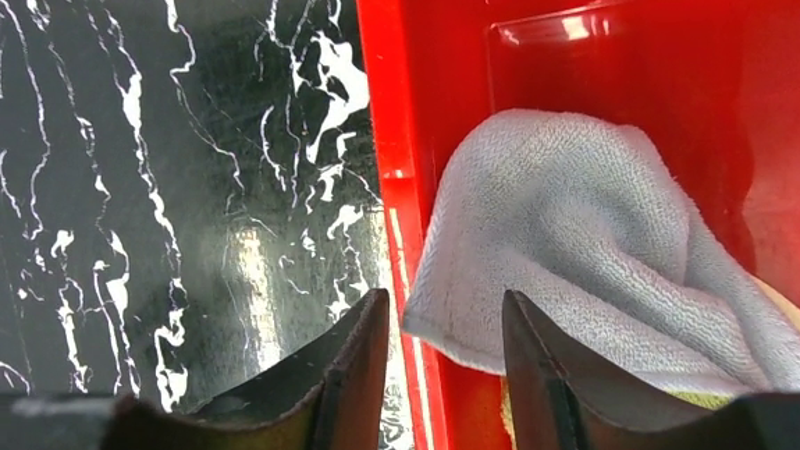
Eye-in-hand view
Projected onto the approach axis, the distance from the fingertips to the towel at x=564, y=211 comes to 1.7 in.
To line up with the towel at x=564, y=211, the gripper must shift right.
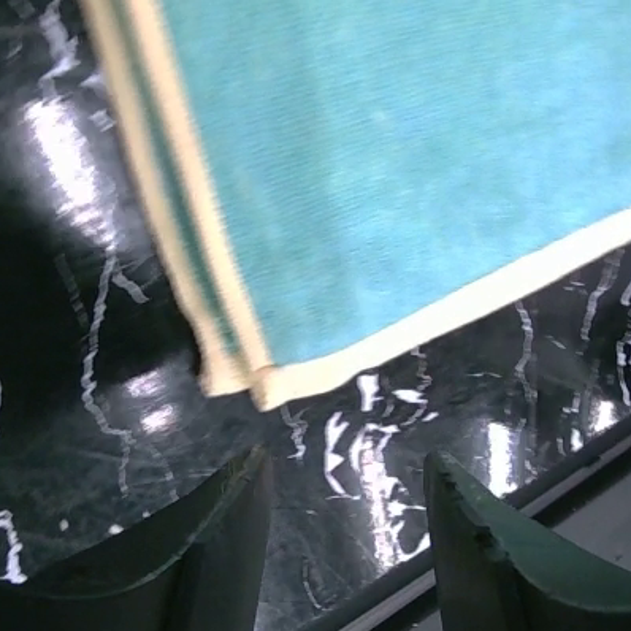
Projected onto the approach axis, the distance from the fingertips to the towel at x=365, y=173 comes to 3.0 in.
